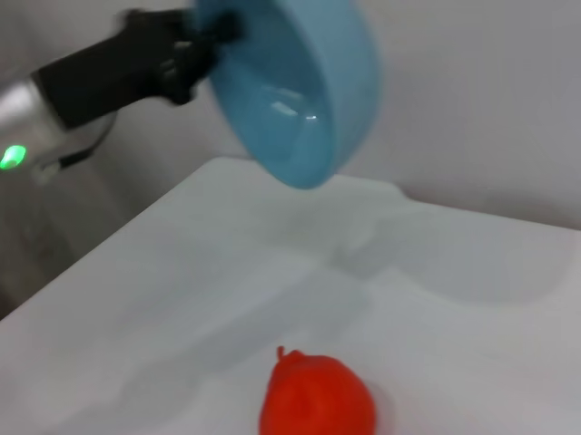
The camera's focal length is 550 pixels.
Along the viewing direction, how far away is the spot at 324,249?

56.5 cm.

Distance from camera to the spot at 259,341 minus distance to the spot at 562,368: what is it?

13.2 cm.

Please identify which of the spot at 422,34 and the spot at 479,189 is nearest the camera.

The spot at 422,34.

